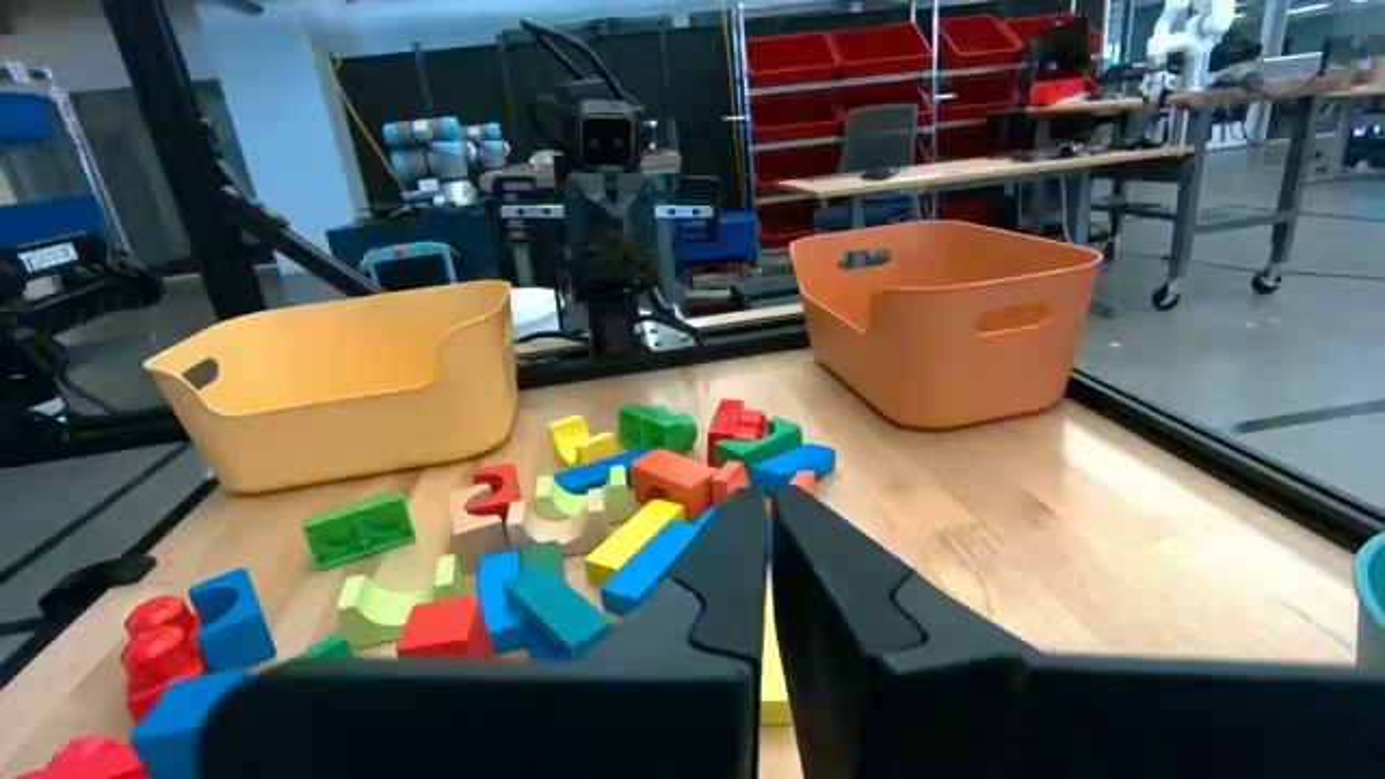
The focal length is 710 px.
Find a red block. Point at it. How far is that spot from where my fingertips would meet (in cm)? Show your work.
Where the fingertips would meet: pixel (765, 512), depth ~ 10.9 cm
Red block: pixel (444, 628), depth ~ 29.3 cm
Ahead = object depth - fingertip depth = 29.3 - 10.9 = 18.4 cm
Right of the fingertips ~ -11.6 cm
Down from the fingertips ~ 8.0 cm
Straight-line distance = sqrt(ahead**2 + right**2 + down**2) = sqrt(18.4**2 + (-11.6)**2 + 8.0**2) = 23.2 cm
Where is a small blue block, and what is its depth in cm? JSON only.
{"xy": [498, 570], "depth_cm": 40.8}
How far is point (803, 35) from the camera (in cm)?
386.9
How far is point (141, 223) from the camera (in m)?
3.920
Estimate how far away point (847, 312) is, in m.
0.744
